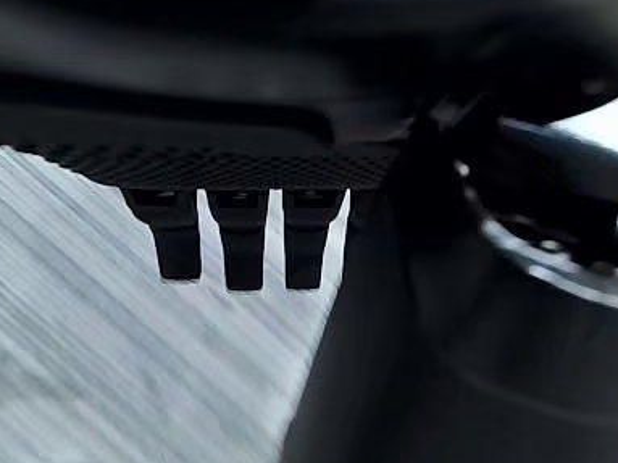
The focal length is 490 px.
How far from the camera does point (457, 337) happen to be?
0.208 ft

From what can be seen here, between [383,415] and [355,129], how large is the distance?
4.2cm

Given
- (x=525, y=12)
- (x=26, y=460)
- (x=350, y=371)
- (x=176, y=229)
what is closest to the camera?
(x=525, y=12)

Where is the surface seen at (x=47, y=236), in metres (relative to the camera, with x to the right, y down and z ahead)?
(-0.322, 0.006, 0.593)

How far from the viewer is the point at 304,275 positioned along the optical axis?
0.157m

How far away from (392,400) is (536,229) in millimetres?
31

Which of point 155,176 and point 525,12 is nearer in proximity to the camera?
point 525,12

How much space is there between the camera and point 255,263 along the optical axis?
0.166 m

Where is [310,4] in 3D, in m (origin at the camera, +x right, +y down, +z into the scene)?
(0.000, -0.024, 0.052)

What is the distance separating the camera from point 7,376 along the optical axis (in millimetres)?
546

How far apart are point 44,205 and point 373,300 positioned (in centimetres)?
62.8

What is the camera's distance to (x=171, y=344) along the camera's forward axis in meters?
0.611

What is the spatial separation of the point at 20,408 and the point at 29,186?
0.866 ft

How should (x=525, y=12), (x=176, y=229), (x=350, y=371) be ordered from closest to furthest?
(x=525, y=12) < (x=350, y=371) < (x=176, y=229)

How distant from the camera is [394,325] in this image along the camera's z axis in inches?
2.76

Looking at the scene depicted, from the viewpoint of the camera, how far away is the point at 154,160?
0.078 metres

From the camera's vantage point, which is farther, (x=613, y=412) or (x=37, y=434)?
(x=37, y=434)

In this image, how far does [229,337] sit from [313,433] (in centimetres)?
56.7

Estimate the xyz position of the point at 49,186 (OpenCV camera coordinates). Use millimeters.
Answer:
(-327, -57, 607)

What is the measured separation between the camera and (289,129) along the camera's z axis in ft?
0.214

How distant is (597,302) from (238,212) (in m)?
0.093

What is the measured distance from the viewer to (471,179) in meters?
0.063

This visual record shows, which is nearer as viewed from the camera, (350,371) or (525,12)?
(525,12)
